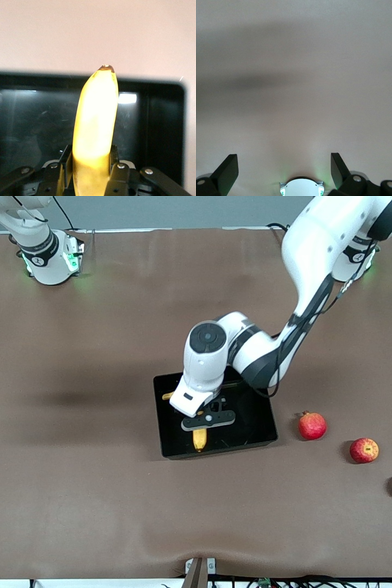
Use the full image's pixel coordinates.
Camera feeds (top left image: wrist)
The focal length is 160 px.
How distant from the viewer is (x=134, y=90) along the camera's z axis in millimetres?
275

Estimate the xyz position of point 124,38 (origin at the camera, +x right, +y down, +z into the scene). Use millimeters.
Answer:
(48, -106, 283)

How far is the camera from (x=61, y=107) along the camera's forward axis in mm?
270

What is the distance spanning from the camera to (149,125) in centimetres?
27.3

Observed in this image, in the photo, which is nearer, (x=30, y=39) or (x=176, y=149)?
(x=176, y=149)

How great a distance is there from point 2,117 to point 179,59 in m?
0.33

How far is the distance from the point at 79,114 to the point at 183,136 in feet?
0.46

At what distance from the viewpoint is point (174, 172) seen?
207 mm

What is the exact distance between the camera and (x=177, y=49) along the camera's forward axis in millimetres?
289

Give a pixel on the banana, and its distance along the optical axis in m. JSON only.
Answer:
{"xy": [96, 115], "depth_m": 0.131}

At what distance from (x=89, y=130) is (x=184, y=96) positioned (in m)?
0.14

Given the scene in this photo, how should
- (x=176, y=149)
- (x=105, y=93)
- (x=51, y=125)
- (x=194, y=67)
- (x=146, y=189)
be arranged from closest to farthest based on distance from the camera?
1. (x=146, y=189)
2. (x=105, y=93)
3. (x=176, y=149)
4. (x=51, y=125)
5. (x=194, y=67)

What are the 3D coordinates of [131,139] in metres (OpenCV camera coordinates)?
(0.059, 0.074, 0.276)

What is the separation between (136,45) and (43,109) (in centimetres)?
19.8

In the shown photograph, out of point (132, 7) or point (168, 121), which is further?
point (132, 7)

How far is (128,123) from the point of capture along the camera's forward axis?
0.28 metres

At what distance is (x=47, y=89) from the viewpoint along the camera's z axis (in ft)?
0.89

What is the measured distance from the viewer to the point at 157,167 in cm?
24.6
